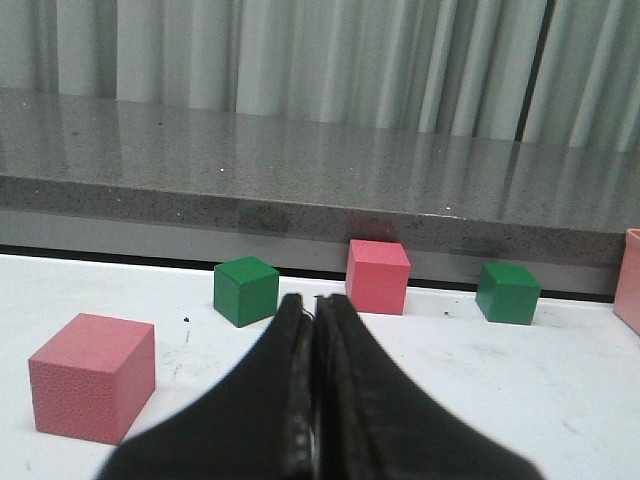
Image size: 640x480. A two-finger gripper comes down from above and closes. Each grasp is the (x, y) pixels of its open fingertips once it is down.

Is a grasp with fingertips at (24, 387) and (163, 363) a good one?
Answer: Yes

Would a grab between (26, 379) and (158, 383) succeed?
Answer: Yes

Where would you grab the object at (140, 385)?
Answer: [[23, 392], [161, 360]]

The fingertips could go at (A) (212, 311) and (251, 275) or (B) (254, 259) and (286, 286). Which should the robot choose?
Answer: A

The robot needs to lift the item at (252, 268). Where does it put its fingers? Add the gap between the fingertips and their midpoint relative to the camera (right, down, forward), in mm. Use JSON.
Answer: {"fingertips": [[206, 288], [285, 303]], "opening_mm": 83, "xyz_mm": [-76, 79, 497]}

